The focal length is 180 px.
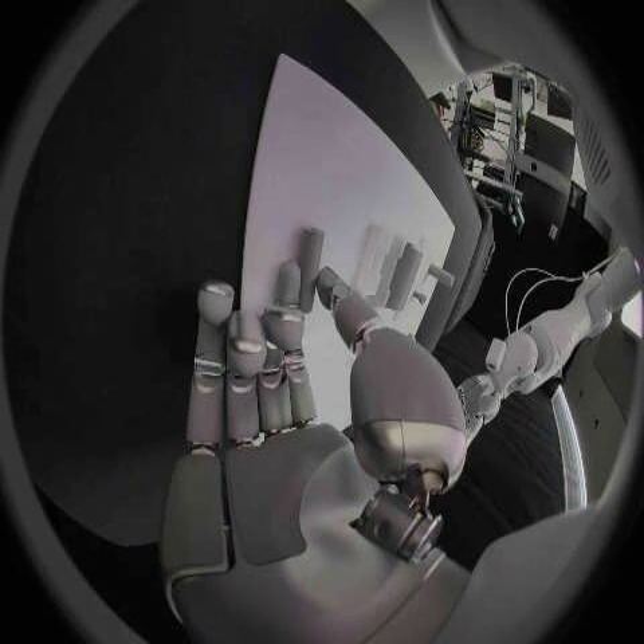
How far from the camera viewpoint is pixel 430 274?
26.0 centimetres

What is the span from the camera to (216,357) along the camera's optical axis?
8.7 cm

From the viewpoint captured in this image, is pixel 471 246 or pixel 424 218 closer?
pixel 424 218

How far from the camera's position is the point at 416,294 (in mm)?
254

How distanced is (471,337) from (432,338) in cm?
188.3

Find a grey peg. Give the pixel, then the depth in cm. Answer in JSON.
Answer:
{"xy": [310, 262], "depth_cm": 12.2}

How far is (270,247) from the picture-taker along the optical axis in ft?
0.365

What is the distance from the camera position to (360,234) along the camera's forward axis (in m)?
0.152

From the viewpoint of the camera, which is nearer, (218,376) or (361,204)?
(218,376)

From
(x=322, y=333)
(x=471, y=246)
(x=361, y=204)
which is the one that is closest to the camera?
(x=361, y=204)

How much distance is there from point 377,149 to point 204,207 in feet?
0.446

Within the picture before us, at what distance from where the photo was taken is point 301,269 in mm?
127

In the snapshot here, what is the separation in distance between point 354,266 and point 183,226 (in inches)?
5.54

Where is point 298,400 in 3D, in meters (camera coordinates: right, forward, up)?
(-0.011, 0.104, -0.039)

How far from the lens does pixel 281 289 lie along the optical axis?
12.7 centimetres

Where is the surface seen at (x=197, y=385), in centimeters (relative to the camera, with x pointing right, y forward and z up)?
(-6.2, 7.9, -2.7)

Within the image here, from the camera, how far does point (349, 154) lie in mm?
110

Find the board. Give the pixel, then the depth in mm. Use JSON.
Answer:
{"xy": [322, 161], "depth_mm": 103}

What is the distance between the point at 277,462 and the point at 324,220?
12.4 centimetres
